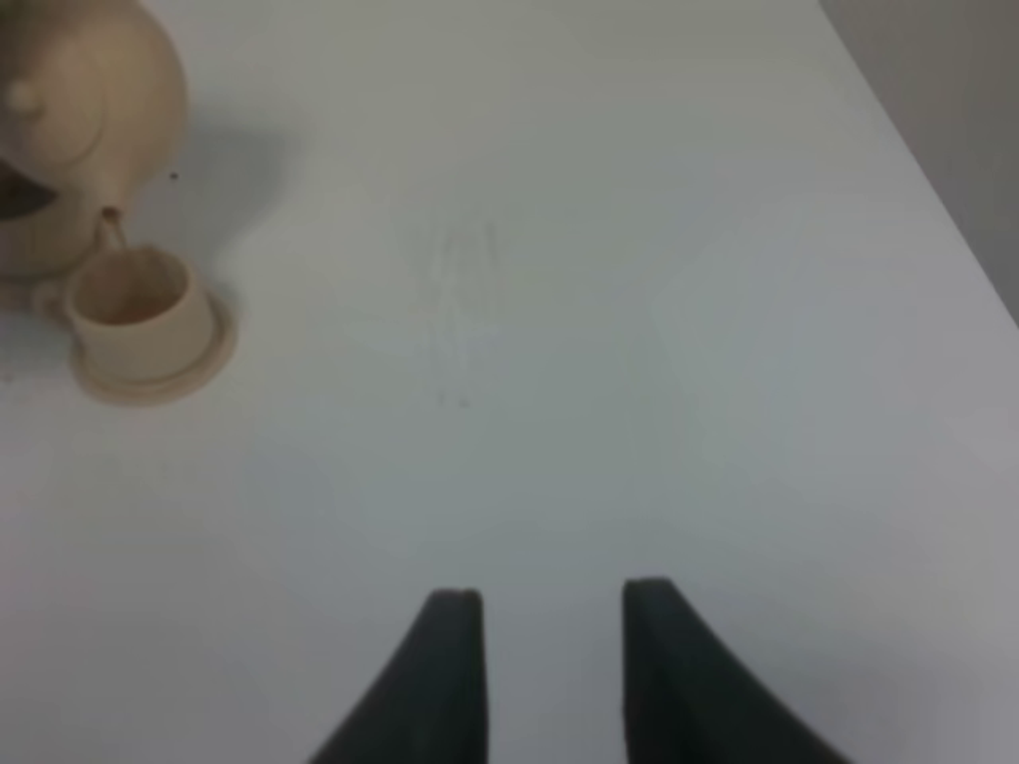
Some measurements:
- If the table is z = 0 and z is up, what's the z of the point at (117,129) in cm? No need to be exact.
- ~11 centimetres.
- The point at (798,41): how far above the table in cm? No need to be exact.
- ~0 centimetres.
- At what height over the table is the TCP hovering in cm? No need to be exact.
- ~21 centimetres.
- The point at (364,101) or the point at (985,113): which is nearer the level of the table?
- The point at (364,101).
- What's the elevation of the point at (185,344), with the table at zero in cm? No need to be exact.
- ~2 centimetres.
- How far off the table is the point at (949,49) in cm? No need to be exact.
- ~3 centimetres.
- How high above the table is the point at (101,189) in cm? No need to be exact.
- ~9 centimetres.
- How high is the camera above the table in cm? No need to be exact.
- ~33 centimetres.
